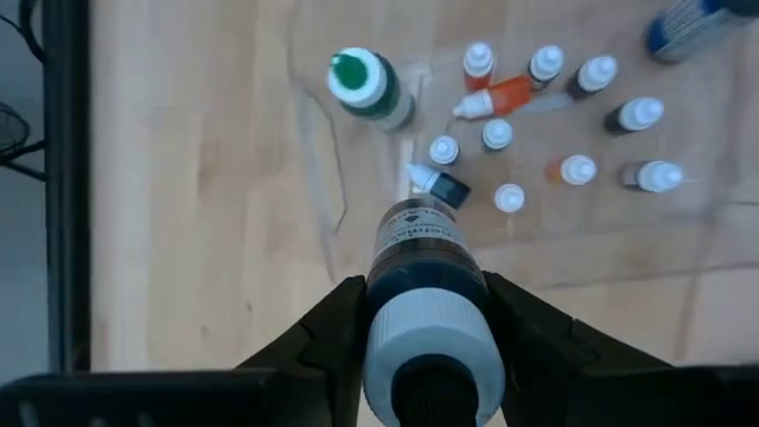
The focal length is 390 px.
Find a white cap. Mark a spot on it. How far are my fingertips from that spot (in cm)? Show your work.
Where the fingertips would meet: at (418, 285), depth ≈ 11.0 cm
White cap: at (578, 165), depth ≈ 22.5 cm
Forward = object depth - fingertip depth = 22.5 - 11.0 = 11.5 cm
Right of the fingertips ≈ 10.5 cm
Down from the fingertips ≈ -5.0 cm
Total distance = sqrt(forward^2 + right^2 + down^2) = sqrt(11.5^2 + 10.5^2 + (-5.0)^2) = 16.4 cm
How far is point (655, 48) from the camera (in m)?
0.240
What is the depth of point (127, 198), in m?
0.348
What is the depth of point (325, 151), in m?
0.305
